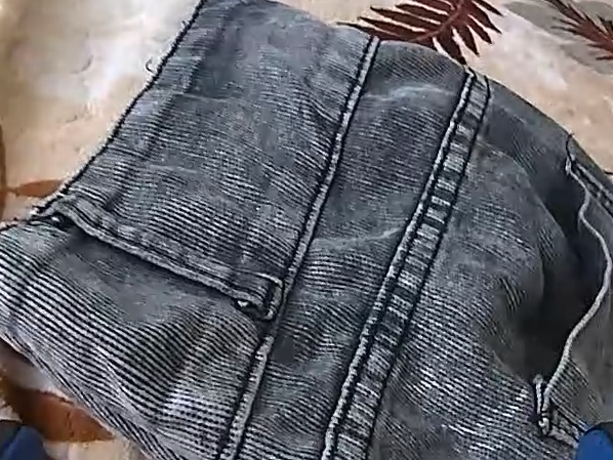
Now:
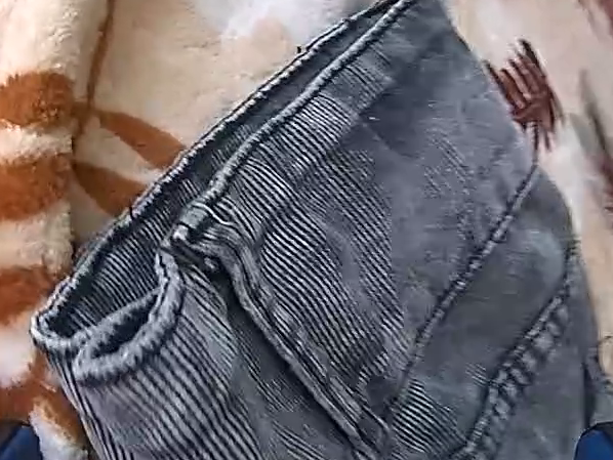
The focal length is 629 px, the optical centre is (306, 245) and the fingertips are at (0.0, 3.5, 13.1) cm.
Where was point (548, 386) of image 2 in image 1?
[480, 195]
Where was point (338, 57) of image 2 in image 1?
[157, 68]
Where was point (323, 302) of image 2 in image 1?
[175, 213]
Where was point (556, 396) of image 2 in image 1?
[494, 199]
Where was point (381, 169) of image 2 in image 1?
[207, 113]
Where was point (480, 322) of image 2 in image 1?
[373, 177]
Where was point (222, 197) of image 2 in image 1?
[72, 184]
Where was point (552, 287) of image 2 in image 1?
[439, 116]
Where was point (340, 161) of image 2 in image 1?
[169, 124]
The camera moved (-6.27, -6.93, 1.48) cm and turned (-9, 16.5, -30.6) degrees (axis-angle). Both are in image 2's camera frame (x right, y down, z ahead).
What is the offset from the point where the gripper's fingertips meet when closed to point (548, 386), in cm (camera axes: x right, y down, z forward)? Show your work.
Same point in image 1: (480, 195)
Lens distortion: large, but it has little effect on this depth
Corrected for the turn = (480, 195) rotated by (9, -16.5, 30.6) degrees = (330, 149)
Disparity in y = 149 − 386 = -237 px
Pixels from centre = 149 − 245 = -96 px
Depth = (focal length × move down − pixels from centre × move ahead) ÷ disparity = (629 × (-6.93) − (-96) × 1.48) ÷ (-237) = (-4358.97 − (-142.08)) ÷ (-237) = -4216.89 ÷ (-237) = 17.8 cm
Right of the camera ≈ 7.4 cm
Down from the camera ≈ 4.3 cm
Offset = (right, down, depth) − fingertips = (7.4, 4.3, 17.8) − (0.0, 3.5, 13.1) = (7.4, 0.8, 4.7) cm
Is that point where the fingertips would close? no
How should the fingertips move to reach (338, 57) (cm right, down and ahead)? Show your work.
Same point in image 1: (157, 68)
Lens distortion: small
Corrected for the turn = (157, 68) rotated by (9, -16.5, 30.6) degrees = (102, -178)
Disparity in x = 102 − 338 = -236 px
Pixels from centre = 102 − 306 = -204 px
Depth = (focal length × move right − pixels from centre × move ahead) ÷ disparity = (629 × (-6.27) − (-204) × 1.48) ÷ (-236) = (-3943.83 − (-301.92)) ÷ (-236) = -3641.91 ÷ (-236) = 15.4 cm
Right of the camera ≈ 0.8 cm
Down from the camera ≈ -4.8 cm
Offset = (right, down, depth) − fingertips = (0.8, -4.8, 15.4) − (0.0, 3.5, 13.1) = (0.8, -8.3, 2.3) cm
Is that point where the fingertips would close? no
